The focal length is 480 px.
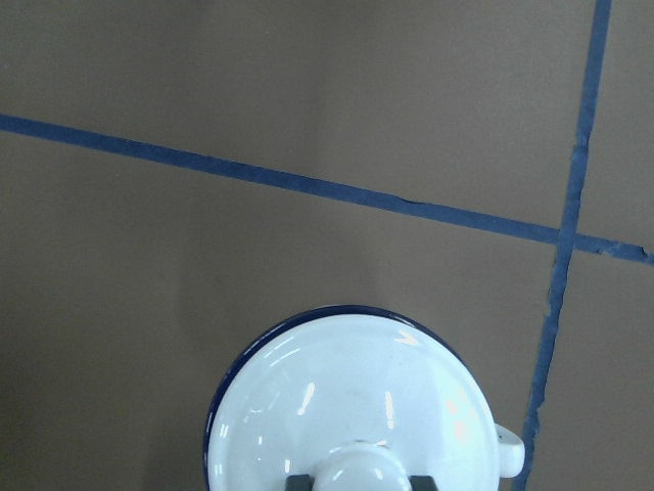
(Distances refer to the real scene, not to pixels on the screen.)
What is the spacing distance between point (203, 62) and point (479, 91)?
0.549 feet

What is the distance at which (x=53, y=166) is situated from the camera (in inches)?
11.10

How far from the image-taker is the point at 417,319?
0.920 feet

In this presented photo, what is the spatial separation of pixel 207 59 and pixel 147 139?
0.060m

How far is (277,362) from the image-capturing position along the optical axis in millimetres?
174

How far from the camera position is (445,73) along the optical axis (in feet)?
0.944

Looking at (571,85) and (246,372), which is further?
(571,85)

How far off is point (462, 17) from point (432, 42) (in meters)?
0.024

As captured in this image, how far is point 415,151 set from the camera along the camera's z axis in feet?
0.936

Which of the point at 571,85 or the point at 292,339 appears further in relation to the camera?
the point at 571,85

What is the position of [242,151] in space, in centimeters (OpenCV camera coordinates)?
(-5.1, -5.8, 28.4)

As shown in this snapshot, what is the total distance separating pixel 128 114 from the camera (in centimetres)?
28.4

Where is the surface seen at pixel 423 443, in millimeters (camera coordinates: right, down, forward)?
(33, 67, 164)

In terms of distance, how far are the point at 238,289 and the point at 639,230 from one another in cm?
24.3

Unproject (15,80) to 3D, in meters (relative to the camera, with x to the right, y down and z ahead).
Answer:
(-0.187, -0.101, 0.284)

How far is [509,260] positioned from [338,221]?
10.4 centimetres

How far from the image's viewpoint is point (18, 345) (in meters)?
0.277

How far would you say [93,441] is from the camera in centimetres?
27.5

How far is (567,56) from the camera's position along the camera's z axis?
0.289 m

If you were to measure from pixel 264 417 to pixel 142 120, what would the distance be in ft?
0.652
